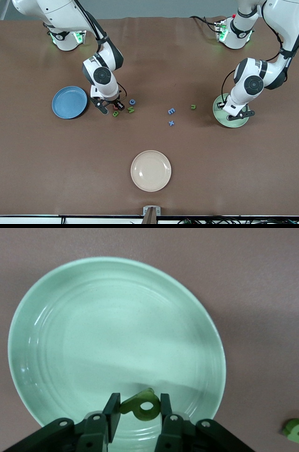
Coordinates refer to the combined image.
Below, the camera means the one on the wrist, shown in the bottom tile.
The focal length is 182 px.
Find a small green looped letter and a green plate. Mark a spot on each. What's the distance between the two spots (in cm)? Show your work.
Small green looped letter: at (140, 404), depth ≈ 15.6 cm
Green plate: at (70, 321), depth ≈ 17.6 cm
Gap in the image plane ≈ 10.1 cm
Depth gap = 17.6 - 15.6 = 2.0 cm
Straight-line distance = sqrt(gap in the image plane^2 + depth gap^2) = sqrt(10.1^2 + 2.0^2) = 10.3 cm
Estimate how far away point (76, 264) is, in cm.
13.8
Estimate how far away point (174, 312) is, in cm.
16.0
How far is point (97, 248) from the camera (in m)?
0.16
